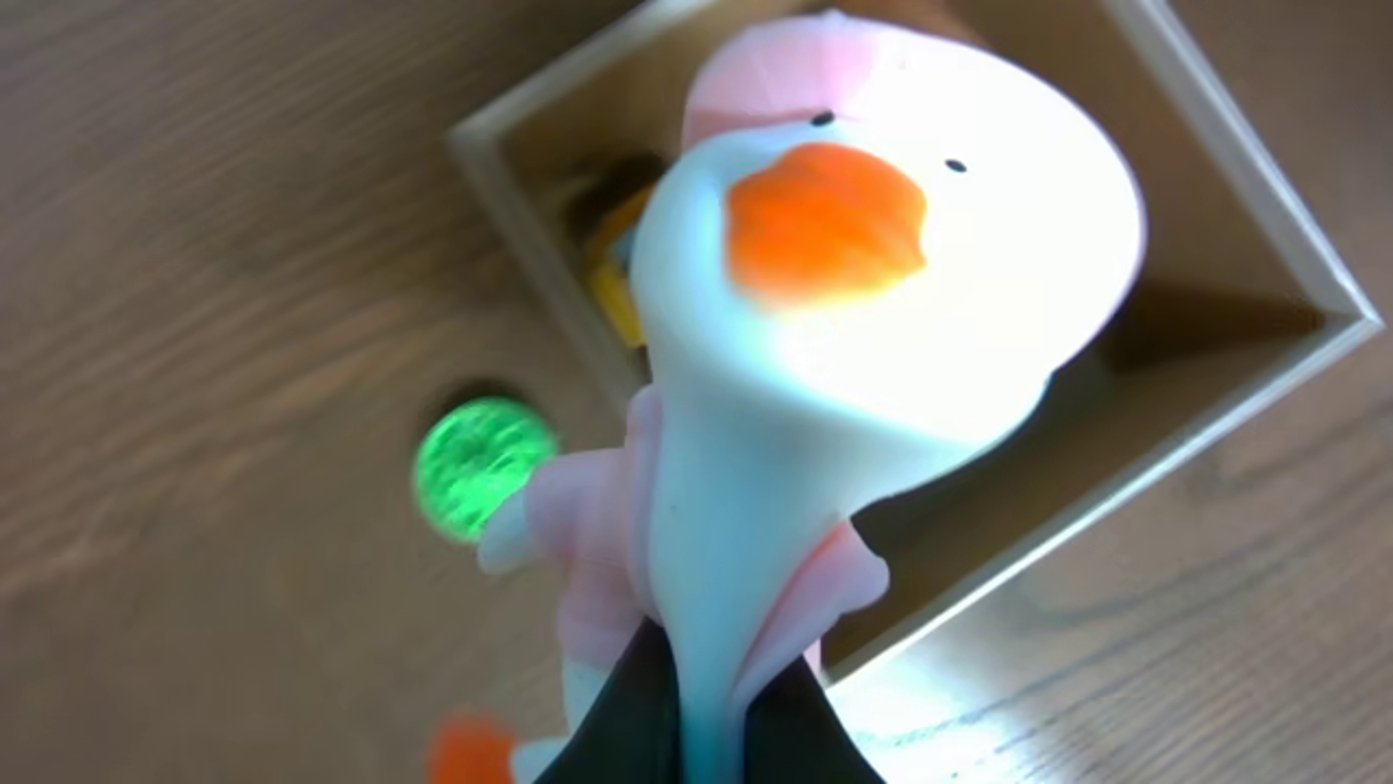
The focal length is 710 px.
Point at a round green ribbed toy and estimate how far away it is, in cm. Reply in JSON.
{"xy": [490, 443], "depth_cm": 26.7}
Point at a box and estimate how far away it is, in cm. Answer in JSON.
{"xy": [1246, 312], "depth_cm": 22.9}
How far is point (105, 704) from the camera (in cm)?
28.2
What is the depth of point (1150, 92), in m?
0.210
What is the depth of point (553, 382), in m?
0.293
